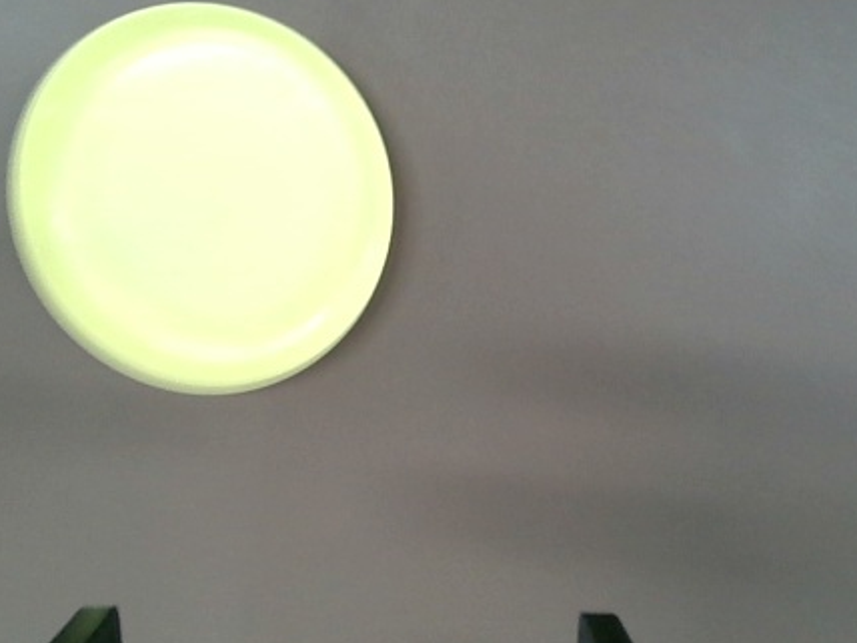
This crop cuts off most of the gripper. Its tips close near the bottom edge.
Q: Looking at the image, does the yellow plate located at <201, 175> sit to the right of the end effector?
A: no
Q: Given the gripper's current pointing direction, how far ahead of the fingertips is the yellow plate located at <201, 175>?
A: It's 23.8 centimetres.
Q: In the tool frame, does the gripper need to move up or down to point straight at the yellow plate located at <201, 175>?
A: Go up.
